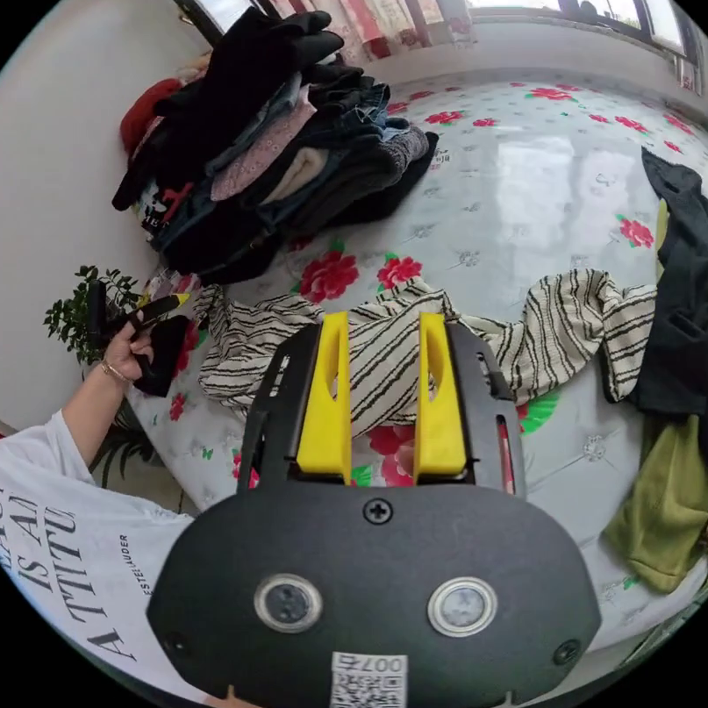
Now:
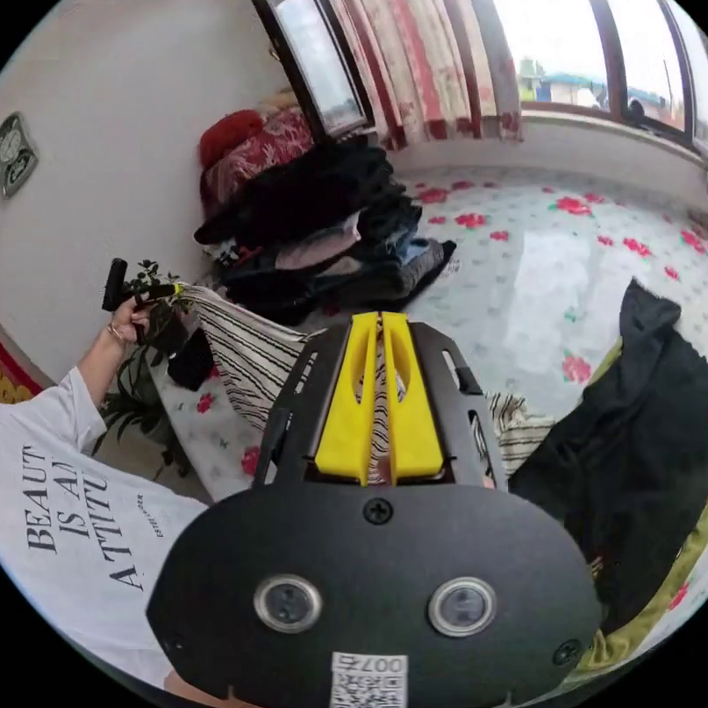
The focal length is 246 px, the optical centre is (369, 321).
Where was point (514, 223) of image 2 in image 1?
[495, 111]
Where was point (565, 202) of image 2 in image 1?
[540, 91]
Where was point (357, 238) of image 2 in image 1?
[311, 110]
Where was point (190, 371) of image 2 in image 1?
[157, 376]
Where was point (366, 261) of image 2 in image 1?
[332, 147]
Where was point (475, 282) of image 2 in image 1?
[474, 167]
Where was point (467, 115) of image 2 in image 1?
[410, 26]
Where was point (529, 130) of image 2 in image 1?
[481, 31]
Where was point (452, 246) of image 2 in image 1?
[434, 136]
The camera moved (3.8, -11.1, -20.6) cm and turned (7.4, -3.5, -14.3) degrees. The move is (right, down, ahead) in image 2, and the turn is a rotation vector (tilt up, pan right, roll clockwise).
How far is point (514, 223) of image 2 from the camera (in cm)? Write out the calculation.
Match in image 1: (495, 111)
Lens distortion: too large to triangulate
Depth by eye ≈ 85.2 cm
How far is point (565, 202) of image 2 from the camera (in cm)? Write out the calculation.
Match in image 1: (540, 91)
Lens distortion: too large to triangulate
Depth by eye ≈ 85.2 cm
